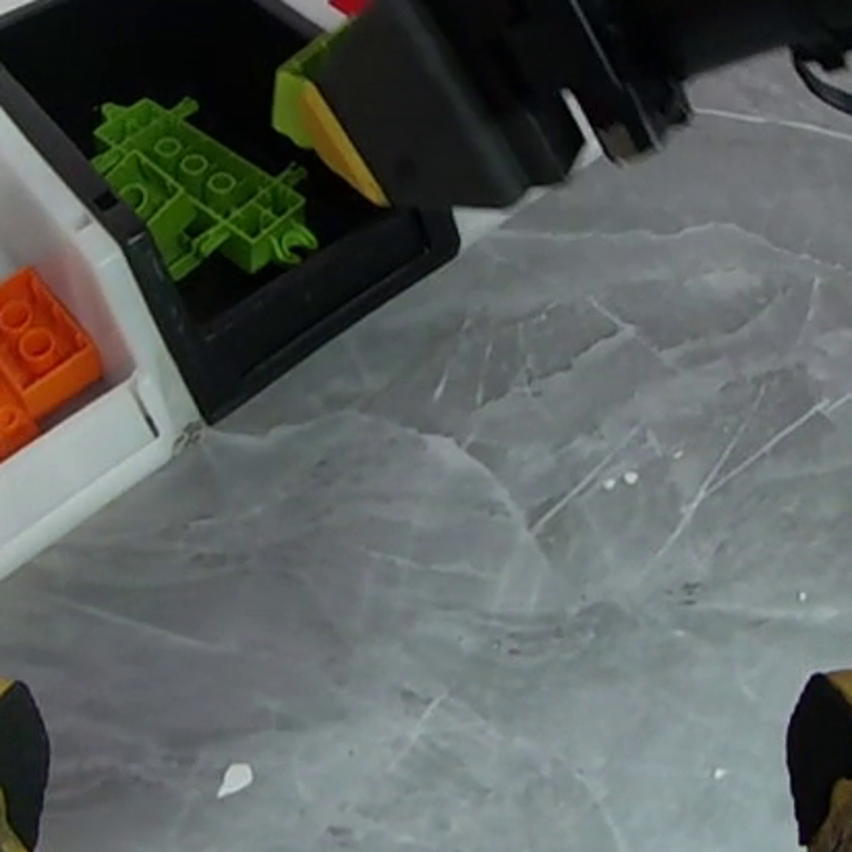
<question>Would the orange brick at pixel 36,341 sit on the left once the photo is rotated through 180 degrees?</question>
<answer>No.</answer>
<question>I want a half-size crop that includes the orange brick at pixel 36,341. Which half do I discard, right or left?</question>
<answer>Right.</answer>
